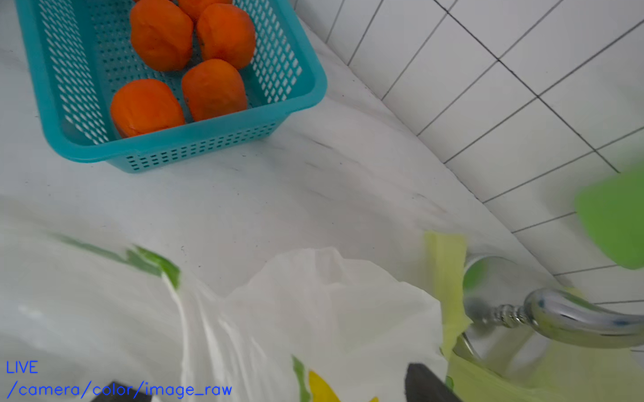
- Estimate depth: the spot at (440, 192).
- 449 millimetres
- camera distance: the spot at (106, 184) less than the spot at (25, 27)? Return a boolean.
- false
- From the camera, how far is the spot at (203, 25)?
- 348 millimetres
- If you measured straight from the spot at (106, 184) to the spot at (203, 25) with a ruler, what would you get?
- 210 millimetres
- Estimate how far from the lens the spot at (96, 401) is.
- 67 millimetres
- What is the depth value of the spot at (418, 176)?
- 447 millimetres
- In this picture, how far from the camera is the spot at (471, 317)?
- 380 millimetres
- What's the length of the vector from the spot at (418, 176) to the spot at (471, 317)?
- 177 millimetres
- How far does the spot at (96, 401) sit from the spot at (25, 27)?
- 327 millimetres
